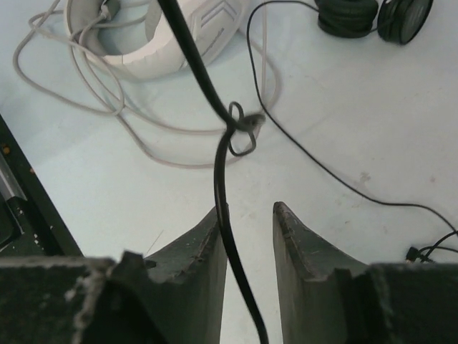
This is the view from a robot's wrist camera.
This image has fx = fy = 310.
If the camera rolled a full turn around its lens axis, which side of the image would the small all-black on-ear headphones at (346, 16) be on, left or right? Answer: right
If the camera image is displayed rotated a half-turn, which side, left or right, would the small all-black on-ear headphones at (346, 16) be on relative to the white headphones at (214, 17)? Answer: left
